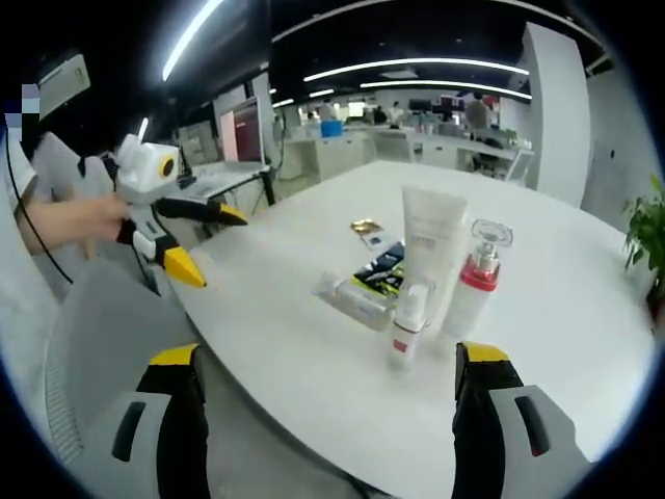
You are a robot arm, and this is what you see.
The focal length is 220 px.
distance camera the spot at pixel (284, 165)
=> 3527 mm
Distance of the spot at pixel (437, 414) from the lens?
=> 165 mm
how about the spot at pixel (302, 228), is it farther than 400 mm from the camera
Yes or no?
=> yes
How far into the scene is the spot at pixel (483, 410), counting from the camera?
=> 47 mm
Estimate the distance between the camera and the spot at pixel (292, 151).
=> 3423 mm
